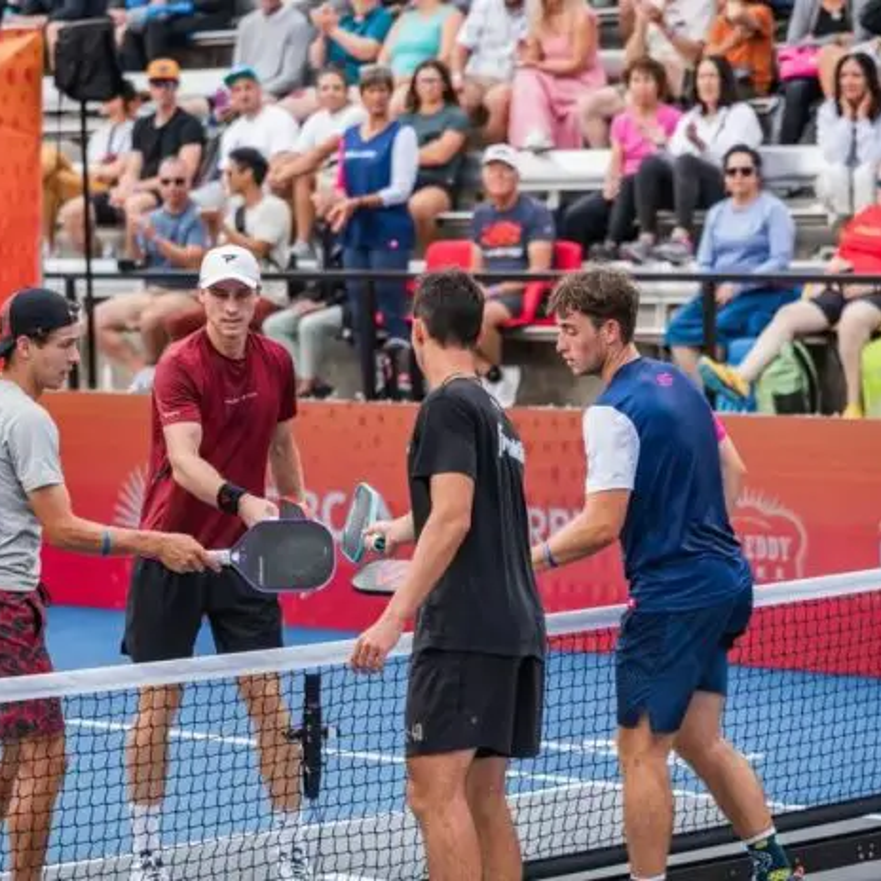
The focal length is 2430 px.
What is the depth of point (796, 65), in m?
17.734
